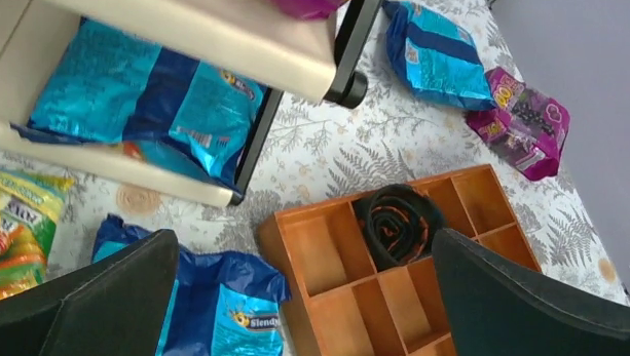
Depth comparison of the spot at (x=21, y=133) and the spot at (x=117, y=165): the farther is the spot at (x=117, y=165).
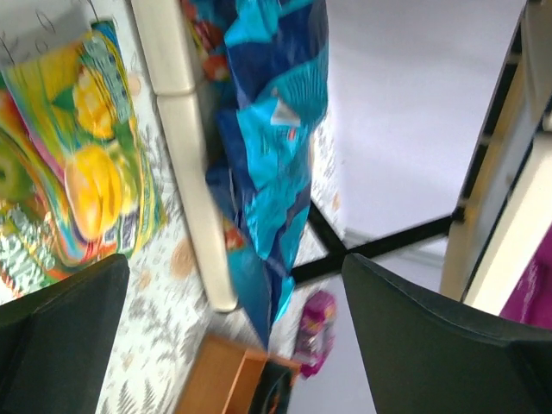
Depth comparison of the spot at (x=75, y=122) and the spot at (x=245, y=293): the farther is the spot at (x=245, y=293).
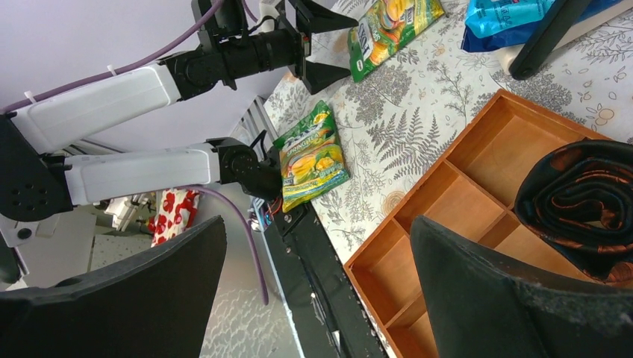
Depth comparison of the spot at (x=578, y=242) and the spot at (x=354, y=147): the farther is the spot at (x=354, y=147).
